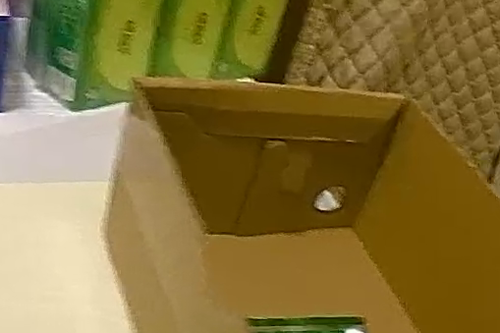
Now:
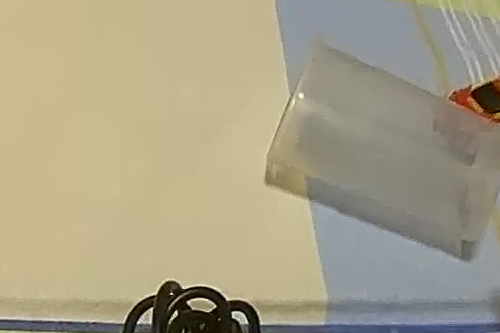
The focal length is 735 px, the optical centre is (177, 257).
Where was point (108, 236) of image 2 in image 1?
out of view
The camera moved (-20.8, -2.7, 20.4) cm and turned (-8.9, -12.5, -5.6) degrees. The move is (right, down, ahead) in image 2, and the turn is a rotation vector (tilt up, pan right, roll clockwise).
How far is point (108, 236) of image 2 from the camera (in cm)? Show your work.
Same point in image 1: out of view, so can't triangulate
Depth ~ 21.3 cm
